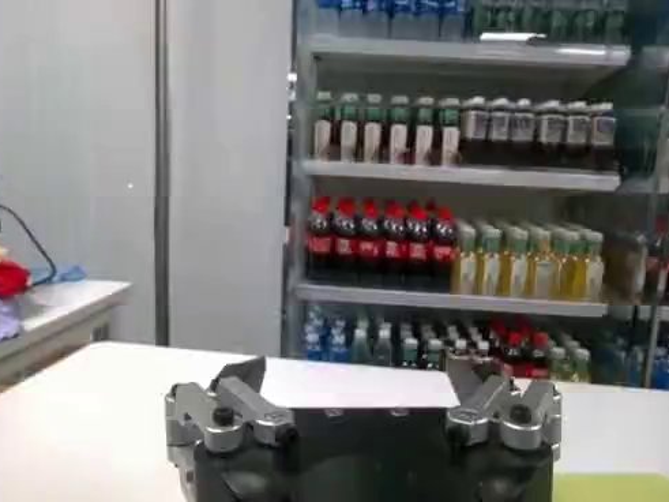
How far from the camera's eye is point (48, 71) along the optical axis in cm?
186.7

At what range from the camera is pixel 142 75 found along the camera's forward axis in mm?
1851

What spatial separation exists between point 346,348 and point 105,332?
0.665m

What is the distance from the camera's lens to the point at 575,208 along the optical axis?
59.26 inches

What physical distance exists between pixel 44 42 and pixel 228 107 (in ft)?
2.680

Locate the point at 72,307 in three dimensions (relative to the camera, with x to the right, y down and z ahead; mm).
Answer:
(-467, 101, 793)

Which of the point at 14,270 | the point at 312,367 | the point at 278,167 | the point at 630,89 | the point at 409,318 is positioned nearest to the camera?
the point at 312,367

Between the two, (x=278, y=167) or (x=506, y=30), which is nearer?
(x=506, y=30)

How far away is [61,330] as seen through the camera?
0.765 m

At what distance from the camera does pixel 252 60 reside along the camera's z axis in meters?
1.811

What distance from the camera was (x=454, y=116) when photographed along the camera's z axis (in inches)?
50.80

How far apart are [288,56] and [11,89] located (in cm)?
119.0

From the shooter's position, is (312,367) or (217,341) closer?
(312,367)

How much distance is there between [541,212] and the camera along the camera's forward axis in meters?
1.611

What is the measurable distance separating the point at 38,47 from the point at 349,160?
150.6 centimetres

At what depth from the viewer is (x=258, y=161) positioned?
1857mm

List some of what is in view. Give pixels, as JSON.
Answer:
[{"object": "shirt", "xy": [664, 487]}]

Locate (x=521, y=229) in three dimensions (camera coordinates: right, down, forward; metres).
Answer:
(0.552, -0.062, 1.333)
